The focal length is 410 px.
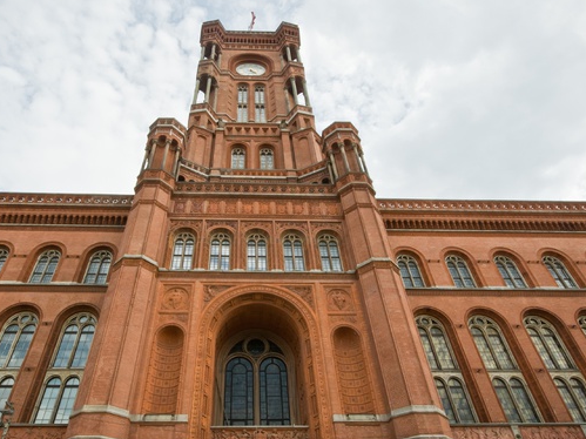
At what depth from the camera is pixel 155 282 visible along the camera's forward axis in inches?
674

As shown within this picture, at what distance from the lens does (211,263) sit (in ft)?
62.6

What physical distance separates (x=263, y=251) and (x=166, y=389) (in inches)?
312

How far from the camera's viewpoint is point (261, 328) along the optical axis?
62.2 ft

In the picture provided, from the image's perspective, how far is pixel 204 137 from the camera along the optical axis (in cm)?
3179

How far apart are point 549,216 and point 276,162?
17.7 meters

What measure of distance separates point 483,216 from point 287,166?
13.2 m

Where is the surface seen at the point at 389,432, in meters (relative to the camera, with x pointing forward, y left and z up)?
(14.12, -3.21, -7.31)

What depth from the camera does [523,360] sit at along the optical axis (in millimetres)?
18907

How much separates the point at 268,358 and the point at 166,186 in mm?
10022

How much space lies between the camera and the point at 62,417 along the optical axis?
47.3 feet

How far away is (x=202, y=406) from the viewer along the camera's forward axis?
14273 mm

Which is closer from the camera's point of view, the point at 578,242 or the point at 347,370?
the point at 347,370

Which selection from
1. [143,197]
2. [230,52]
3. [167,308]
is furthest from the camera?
[230,52]

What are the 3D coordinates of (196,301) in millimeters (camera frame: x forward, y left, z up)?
(16839, 4158, -3480)

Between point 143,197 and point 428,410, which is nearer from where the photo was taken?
point 428,410

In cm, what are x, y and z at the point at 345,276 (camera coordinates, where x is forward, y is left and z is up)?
(1874, -228, -260)

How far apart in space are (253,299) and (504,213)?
52.7 feet

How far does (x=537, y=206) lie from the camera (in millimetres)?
25814

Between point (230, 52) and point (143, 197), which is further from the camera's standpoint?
point (230, 52)

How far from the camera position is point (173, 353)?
51.5ft

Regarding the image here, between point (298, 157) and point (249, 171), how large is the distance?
4.10 meters

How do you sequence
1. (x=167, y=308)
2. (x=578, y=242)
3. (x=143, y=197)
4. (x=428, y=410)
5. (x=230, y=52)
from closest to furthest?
(x=428, y=410)
(x=167, y=308)
(x=143, y=197)
(x=578, y=242)
(x=230, y=52)
